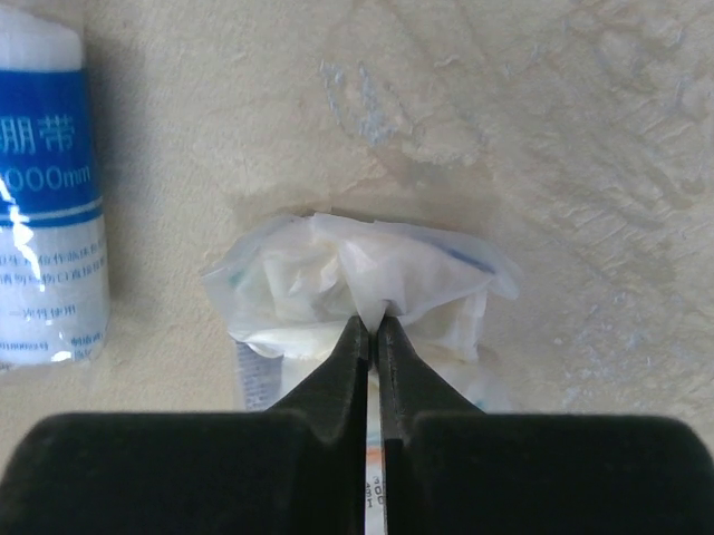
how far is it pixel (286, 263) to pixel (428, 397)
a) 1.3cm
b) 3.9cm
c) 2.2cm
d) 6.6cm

d) 6.6cm

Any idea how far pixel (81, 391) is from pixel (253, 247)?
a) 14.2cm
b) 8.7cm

b) 8.7cm

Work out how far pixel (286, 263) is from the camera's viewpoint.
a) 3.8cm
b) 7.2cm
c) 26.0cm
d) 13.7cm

d) 13.7cm

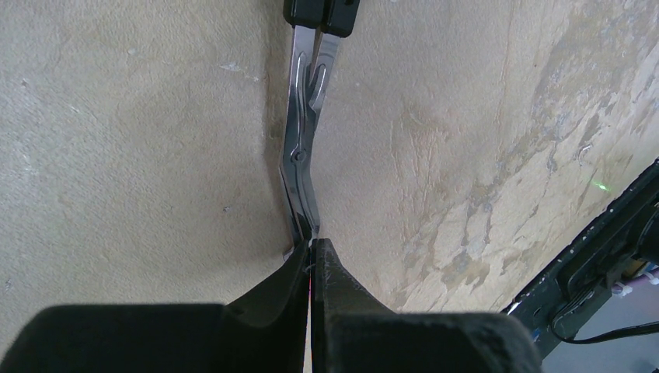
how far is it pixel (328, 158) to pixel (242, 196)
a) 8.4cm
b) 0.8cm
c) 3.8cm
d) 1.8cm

c) 3.8cm

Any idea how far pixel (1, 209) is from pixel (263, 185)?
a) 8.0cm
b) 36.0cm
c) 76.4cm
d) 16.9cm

a) 8.0cm

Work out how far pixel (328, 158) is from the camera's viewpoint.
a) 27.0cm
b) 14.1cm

b) 14.1cm

